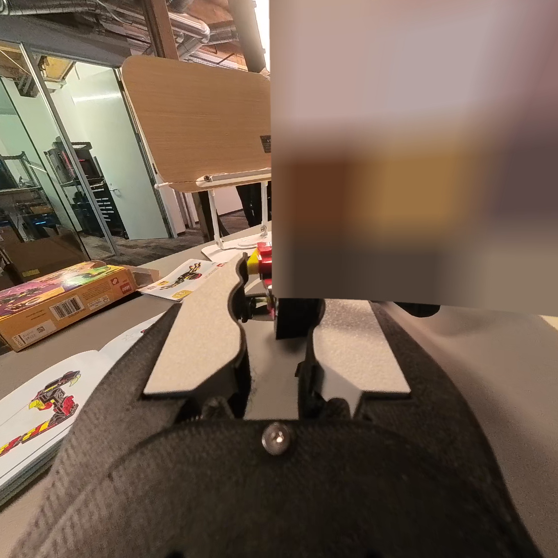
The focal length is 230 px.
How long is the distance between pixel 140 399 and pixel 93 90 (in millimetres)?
5119

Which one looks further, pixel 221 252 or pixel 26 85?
pixel 26 85

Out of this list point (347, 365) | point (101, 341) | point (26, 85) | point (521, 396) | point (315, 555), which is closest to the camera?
point (315, 555)

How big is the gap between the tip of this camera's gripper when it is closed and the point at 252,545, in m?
0.129

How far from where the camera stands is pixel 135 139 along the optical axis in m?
3.557

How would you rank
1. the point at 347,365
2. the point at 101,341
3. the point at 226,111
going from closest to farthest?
the point at 347,365 → the point at 101,341 → the point at 226,111

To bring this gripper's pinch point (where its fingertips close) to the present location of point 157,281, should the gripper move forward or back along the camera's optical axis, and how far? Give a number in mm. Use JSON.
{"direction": "forward", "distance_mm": 282}

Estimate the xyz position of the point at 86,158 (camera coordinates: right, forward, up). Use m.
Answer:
(-3.532, 4.295, 2.205)

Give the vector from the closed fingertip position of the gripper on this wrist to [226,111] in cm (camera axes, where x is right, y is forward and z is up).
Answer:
(-11.2, 34.5, 34.1)

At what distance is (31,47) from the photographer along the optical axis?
253.9 centimetres

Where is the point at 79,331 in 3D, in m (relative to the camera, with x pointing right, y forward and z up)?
(-0.268, 0.315, -0.071)

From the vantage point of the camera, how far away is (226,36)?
3.404 meters

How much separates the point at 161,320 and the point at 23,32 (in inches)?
172.75

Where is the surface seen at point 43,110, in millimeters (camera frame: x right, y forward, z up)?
(-3616, 3590, 2591)

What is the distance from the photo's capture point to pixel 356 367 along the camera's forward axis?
0.228 ft

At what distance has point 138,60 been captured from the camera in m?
0.403

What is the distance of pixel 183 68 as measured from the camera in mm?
446

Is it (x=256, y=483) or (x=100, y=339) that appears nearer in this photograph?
(x=256, y=483)

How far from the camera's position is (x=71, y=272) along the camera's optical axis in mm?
393

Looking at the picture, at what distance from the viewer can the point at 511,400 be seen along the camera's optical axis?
167 millimetres

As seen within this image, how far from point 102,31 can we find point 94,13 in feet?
0.489

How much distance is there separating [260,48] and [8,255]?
99.45 inches

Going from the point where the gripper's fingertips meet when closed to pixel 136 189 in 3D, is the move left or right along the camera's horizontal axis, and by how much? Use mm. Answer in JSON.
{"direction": "left", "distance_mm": 2391}

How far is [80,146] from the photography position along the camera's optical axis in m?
4.047

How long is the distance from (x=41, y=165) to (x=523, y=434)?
3.863 metres

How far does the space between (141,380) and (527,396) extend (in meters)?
0.247

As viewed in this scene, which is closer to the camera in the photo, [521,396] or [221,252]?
[521,396]
